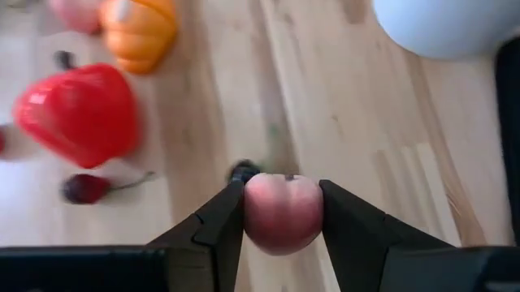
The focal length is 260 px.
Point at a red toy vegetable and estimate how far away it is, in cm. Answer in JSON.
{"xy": [75, 110], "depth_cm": 13.6}
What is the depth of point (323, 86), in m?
0.179
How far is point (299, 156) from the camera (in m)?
0.172
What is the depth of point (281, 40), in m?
0.186
